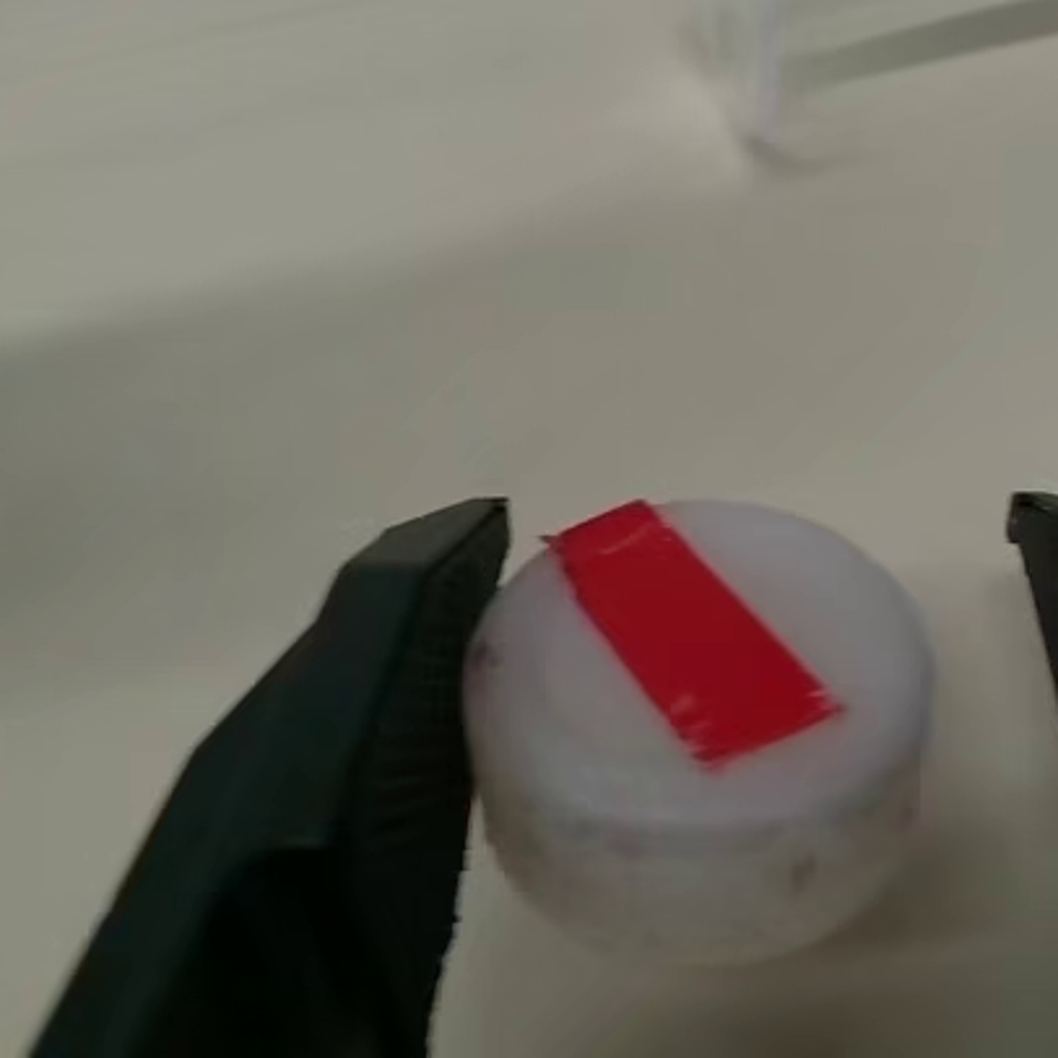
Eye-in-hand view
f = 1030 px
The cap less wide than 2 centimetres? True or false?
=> False
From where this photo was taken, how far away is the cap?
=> Roughly 7.4 centimetres.
